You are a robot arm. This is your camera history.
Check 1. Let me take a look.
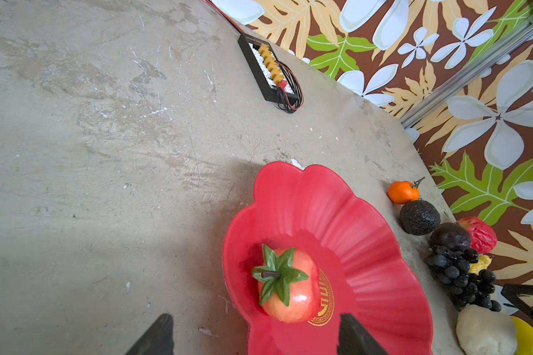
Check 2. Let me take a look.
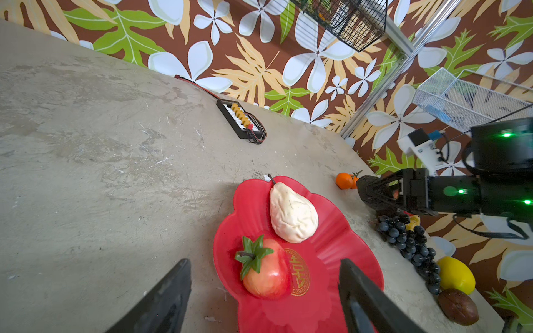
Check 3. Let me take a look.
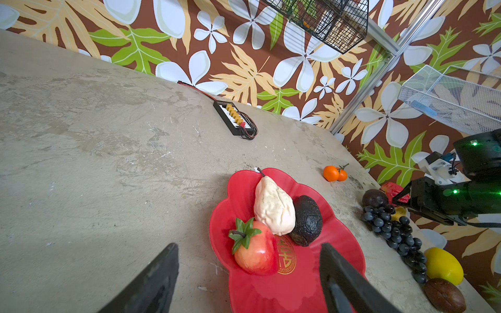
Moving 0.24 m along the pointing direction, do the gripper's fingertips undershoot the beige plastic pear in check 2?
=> no
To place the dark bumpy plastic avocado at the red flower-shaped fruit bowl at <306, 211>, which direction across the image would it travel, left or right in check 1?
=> left
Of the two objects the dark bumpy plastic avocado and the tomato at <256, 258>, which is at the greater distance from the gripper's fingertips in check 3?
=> the dark bumpy plastic avocado
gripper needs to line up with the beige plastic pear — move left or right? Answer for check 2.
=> right
